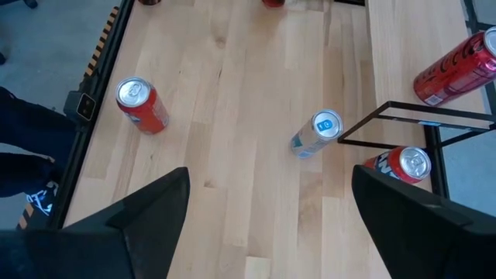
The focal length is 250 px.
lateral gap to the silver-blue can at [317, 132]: right: 4 inches
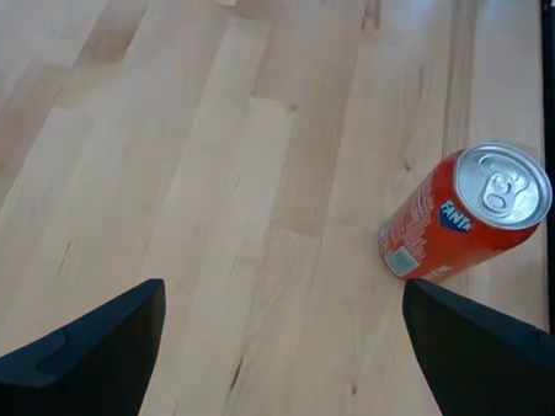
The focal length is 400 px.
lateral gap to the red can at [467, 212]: right: 4 inches
